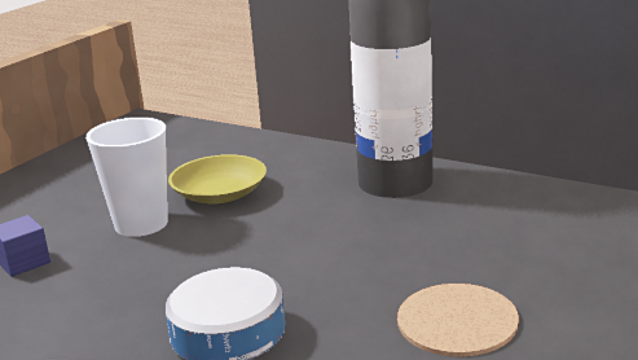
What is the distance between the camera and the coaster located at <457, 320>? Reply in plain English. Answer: I'd say 65.1 centimeters.
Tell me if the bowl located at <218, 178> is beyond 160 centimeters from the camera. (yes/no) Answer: No.
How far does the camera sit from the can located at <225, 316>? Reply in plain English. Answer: Approximately 62.3 centimeters.
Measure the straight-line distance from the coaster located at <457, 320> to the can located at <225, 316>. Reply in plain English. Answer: About 17.1 centimeters.
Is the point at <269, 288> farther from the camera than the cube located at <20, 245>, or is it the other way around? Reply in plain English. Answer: The cube located at <20, 245>.
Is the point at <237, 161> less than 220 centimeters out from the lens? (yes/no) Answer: Yes.
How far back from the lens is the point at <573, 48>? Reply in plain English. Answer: Somewhere near 109.9 centimeters.
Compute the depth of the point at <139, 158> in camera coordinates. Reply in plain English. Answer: Looks like 77.9 centimeters.
